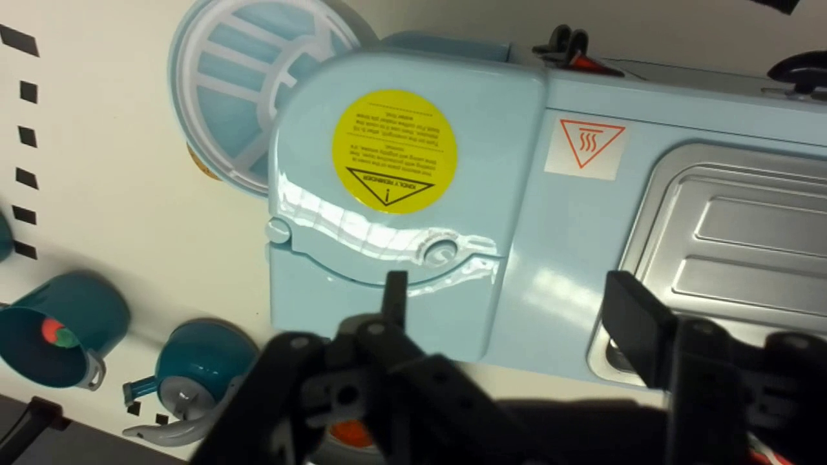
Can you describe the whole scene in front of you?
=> You are looking at a glossy light blue appliance with a yellow reminder sticker, a red triangular heat warning and a silver metal panel on the right. To the left are a light blue round basket-like part, a teal cup and a small teal kettle on a pale surface with black marks. Your black gripper fingers reach in from the bottom of the view.
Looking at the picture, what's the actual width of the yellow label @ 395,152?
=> About 6.5 cm
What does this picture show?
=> A light blue appliance with a yellow round sticker and a metal tray sits on a pale surface, with teal toy-like kitchenware beside it and your dark gripper in front.
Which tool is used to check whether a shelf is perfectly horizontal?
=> A spirit level
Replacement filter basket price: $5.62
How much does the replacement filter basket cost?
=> $5.62
